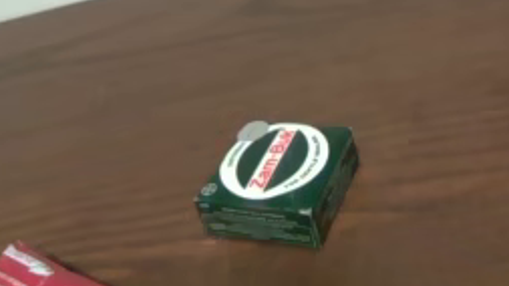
1. Grasp planning: width of the small green box?
A) 19 mm
B) 121 mm
C) 65 mm
D) 35 mm
C
